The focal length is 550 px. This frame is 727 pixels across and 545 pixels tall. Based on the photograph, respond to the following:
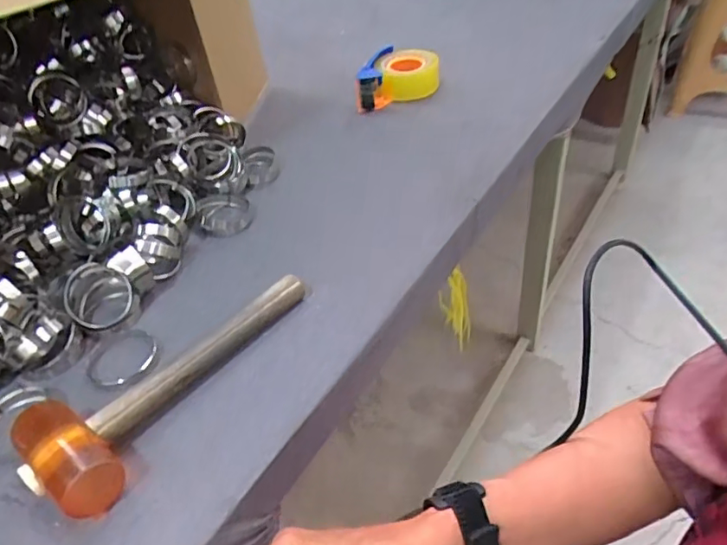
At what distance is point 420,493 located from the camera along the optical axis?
1200mm

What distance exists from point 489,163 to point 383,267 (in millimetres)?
328

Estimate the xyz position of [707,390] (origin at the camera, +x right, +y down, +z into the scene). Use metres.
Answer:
(0.227, 0.078, 0.362)

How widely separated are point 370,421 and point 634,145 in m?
1.402

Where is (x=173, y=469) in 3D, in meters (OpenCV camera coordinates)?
(-0.163, 0.169, 0.471)

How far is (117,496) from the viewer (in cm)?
44.9

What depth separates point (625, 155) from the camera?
76.30 inches

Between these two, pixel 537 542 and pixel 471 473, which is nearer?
pixel 537 542

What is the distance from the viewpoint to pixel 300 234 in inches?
40.98

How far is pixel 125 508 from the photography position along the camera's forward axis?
0.455 meters

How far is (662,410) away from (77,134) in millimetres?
759

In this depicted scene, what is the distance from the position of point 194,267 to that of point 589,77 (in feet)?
2.647

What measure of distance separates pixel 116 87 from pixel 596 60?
0.859 m

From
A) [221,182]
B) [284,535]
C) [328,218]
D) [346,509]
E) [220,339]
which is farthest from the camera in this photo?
[346,509]

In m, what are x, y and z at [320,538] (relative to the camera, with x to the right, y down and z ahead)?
(-0.026, 0.162, 0.333)

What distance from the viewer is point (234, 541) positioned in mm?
452

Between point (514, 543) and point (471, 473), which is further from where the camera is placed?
point (471, 473)

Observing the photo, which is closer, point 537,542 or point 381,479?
point 537,542

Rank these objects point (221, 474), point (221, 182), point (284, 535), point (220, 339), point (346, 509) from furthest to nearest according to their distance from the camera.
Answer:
point (346, 509), point (221, 182), point (220, 339), point (221, 474), point (284, 535)

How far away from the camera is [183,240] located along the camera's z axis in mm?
676

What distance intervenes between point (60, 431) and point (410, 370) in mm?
945

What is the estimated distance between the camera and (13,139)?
27.19 inches

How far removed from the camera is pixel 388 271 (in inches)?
47.67
